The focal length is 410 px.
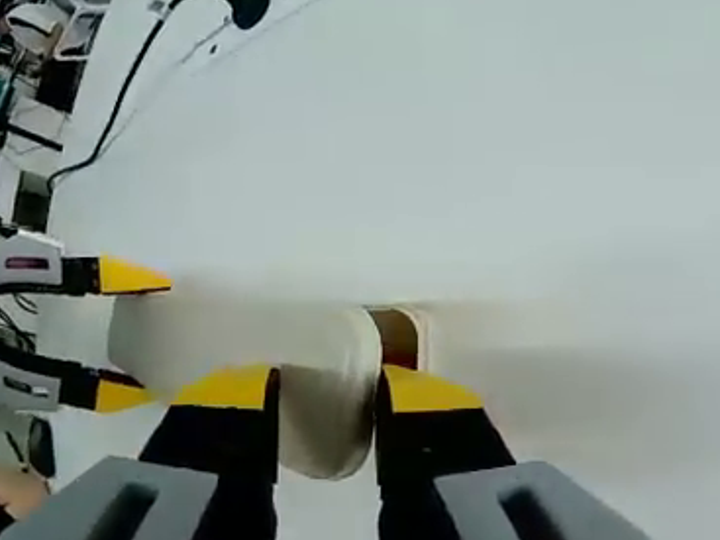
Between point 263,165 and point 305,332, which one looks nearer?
point 305,332

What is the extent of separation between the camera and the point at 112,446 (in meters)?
0.329

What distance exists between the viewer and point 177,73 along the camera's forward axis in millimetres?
350

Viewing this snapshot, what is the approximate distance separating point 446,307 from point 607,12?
15.6 cm

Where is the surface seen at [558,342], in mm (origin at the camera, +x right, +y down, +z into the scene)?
(77, 31, 148)

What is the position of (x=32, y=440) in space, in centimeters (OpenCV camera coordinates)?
(-46.2, 29.0, 43.7)

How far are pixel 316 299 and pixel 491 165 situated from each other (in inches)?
4.28

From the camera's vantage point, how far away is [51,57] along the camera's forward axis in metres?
1.509

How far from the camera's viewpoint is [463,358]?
0.169 m

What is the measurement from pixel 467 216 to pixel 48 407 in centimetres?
23.6

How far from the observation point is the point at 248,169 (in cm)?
26.1

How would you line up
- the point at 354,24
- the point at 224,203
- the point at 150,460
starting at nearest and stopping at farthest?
the point at 150,460 → the point at 354,24 → the point at 224,203

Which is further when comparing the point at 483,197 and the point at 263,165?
the point at 263,165

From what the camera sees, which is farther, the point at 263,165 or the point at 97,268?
the point at 263,165

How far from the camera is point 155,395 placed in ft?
0.687

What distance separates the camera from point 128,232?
353 mm

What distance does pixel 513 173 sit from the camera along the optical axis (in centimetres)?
16.5

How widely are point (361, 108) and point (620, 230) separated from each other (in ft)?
0.483

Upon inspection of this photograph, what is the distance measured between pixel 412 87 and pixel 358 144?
1.67 inches

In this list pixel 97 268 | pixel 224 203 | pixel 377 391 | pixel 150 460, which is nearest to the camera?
pixel 150 460

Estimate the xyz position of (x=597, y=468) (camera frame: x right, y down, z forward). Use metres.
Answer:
(0.093, 0.082, 0.130)

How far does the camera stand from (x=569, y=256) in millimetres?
149

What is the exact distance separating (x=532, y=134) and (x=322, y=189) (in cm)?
11.5
